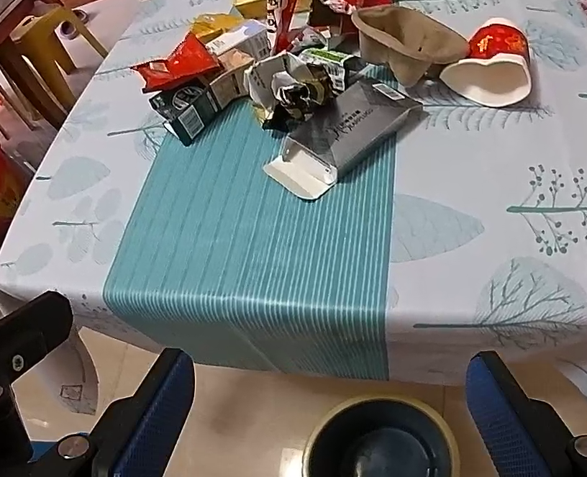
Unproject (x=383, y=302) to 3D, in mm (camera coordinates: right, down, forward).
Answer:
(58, 42, 284)

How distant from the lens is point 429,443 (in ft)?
2.395

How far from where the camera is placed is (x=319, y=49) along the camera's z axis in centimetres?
41.1

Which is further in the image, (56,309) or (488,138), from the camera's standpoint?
(488,138)

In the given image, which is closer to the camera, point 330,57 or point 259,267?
point 259,267

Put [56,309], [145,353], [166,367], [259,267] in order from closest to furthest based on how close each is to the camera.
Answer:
[166,367] → [56,309] → [259,267] → [145,353]

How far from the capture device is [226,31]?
46.5 cm

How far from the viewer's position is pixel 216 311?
0.317 metres

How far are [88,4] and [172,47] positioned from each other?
8.398ft

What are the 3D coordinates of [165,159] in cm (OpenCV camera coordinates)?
(-12.3, -7.5, 40.7)

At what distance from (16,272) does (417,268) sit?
1.232ft

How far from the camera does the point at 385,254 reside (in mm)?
303

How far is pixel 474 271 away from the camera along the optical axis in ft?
0.916

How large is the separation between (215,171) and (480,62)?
0.246 meters

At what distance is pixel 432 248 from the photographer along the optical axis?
0.972ft

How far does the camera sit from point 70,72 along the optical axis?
1853 millimetres

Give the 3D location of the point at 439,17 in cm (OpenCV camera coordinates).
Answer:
(16.2, -25.4, 44.0)

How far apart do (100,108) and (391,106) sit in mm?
353

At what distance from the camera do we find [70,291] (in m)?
0.354

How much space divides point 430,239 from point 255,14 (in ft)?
1.221

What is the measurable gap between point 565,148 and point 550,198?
0.059 m

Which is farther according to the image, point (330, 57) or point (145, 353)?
point (145, 353)

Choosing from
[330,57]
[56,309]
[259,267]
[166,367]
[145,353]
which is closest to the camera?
[166,367]
